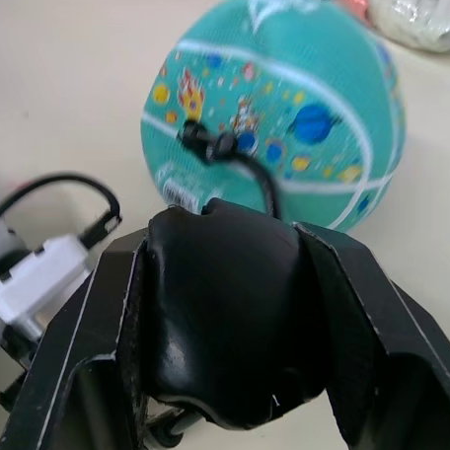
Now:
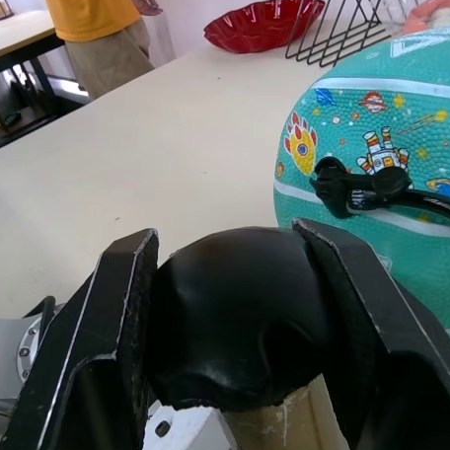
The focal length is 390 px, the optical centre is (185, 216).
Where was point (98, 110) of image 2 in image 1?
out of view
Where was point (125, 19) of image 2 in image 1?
out of view
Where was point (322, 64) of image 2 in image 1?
hidden
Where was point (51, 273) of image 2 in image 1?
out of view
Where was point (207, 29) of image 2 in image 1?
out of view
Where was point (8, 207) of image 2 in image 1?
out of view
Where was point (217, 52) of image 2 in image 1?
out of view
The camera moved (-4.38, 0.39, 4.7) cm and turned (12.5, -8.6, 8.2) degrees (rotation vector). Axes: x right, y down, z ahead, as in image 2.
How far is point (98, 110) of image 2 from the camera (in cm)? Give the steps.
In image 1: out of view, so can't triangulate
Depth ≈ 73.7 cm
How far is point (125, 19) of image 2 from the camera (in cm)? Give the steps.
In image 1: out of view, so can't triangulate
Depth ≈ 110.5 cm
